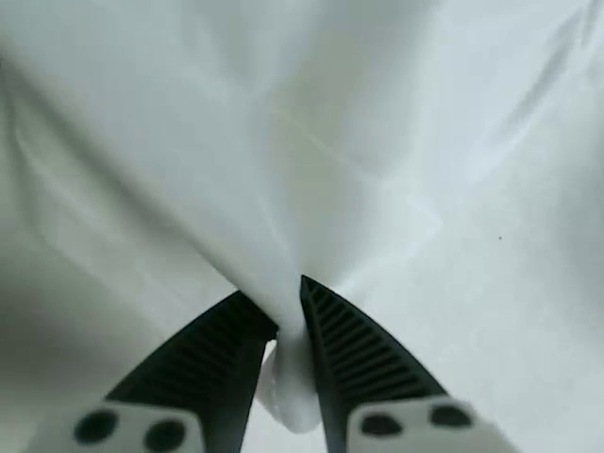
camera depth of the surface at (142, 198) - 0.133 m
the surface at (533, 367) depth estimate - 0.159 m
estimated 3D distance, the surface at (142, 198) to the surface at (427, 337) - 0.107 m
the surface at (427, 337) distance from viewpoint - 0.153 m
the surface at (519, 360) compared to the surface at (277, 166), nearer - the surface at (277, 166)
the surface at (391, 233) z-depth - 0.143 m
